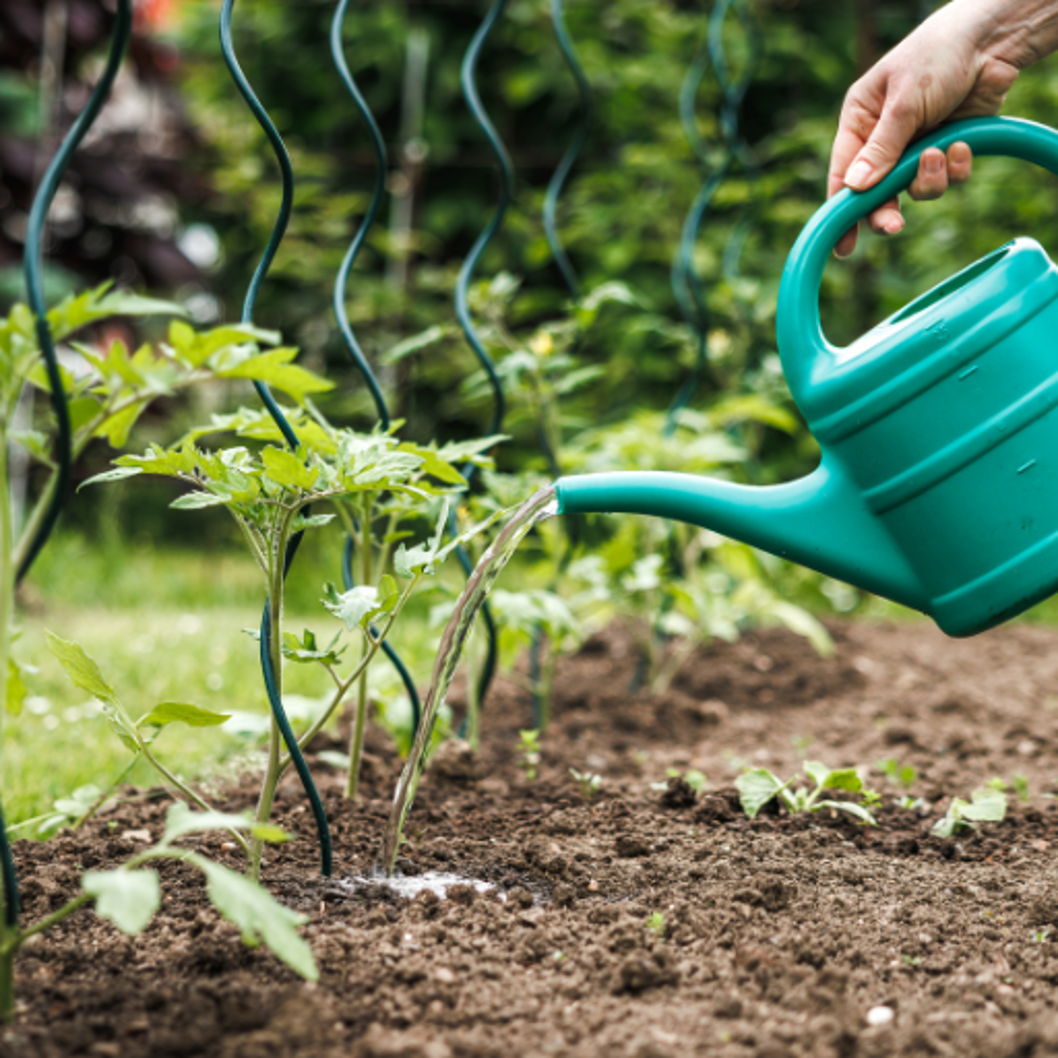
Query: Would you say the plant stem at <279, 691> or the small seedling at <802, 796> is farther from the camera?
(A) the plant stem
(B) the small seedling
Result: B
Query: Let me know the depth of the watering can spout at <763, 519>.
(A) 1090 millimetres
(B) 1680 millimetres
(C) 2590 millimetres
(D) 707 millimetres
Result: A
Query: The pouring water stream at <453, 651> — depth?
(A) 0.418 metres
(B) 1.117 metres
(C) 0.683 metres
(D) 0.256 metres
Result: B
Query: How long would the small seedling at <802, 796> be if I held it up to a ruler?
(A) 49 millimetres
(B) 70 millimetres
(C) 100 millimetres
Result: C
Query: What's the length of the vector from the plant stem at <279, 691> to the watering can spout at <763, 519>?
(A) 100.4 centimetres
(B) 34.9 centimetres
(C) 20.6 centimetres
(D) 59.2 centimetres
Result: B
